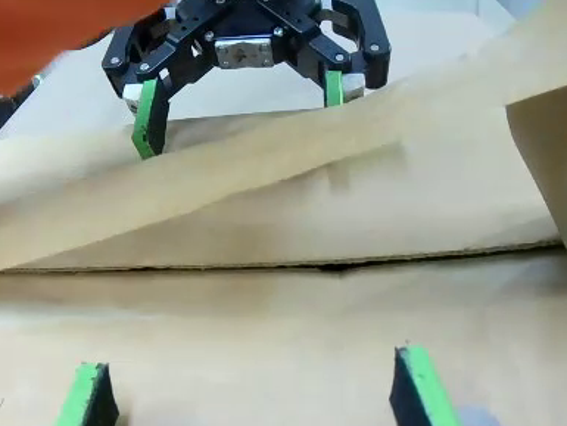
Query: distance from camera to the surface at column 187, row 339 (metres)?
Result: 0.182 metres
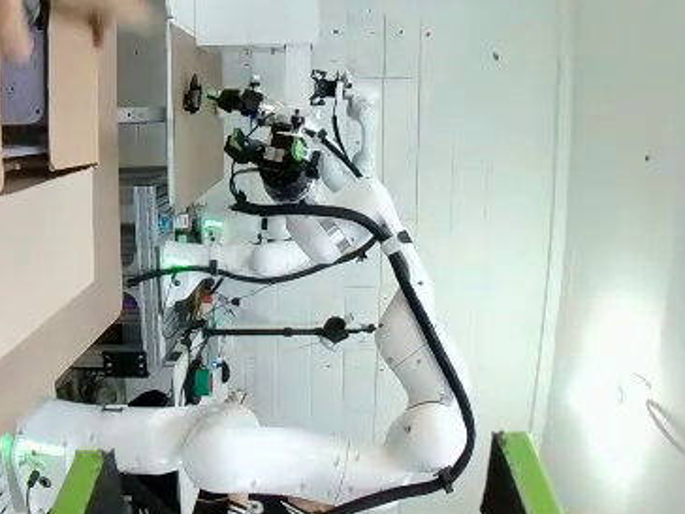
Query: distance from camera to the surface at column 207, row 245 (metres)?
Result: 2.089 metres
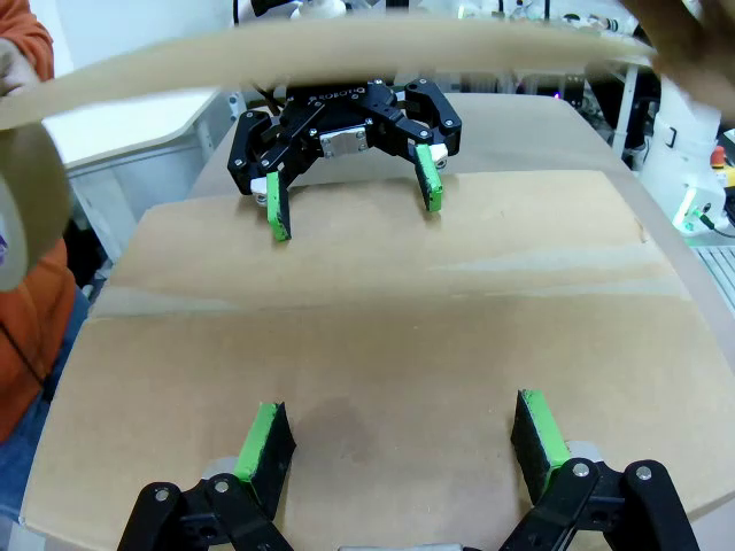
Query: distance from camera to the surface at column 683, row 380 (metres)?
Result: 0.147 metres
